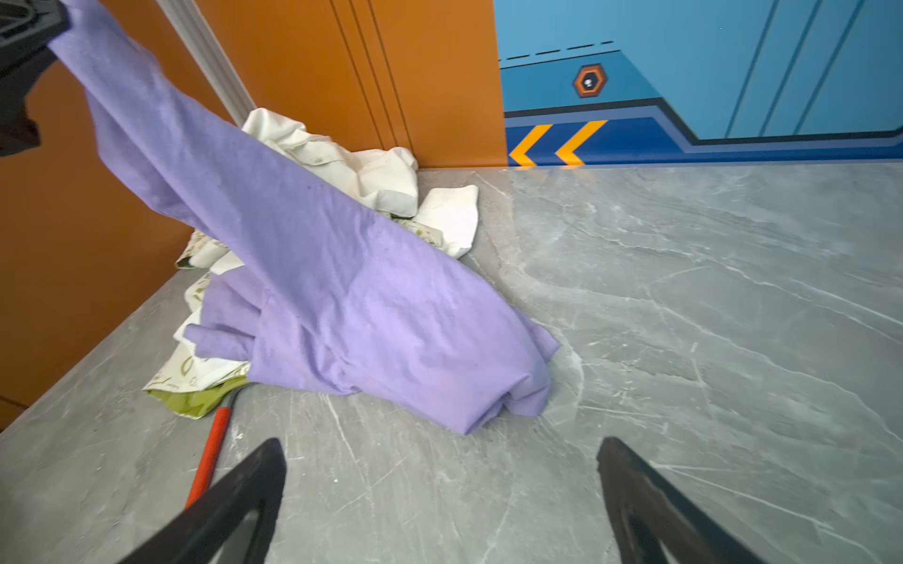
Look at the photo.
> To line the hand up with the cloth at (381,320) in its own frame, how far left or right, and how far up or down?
Left 2.3 in, down 3.9 in
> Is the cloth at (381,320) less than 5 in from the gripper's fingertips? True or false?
False
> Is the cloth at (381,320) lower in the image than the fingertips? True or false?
False
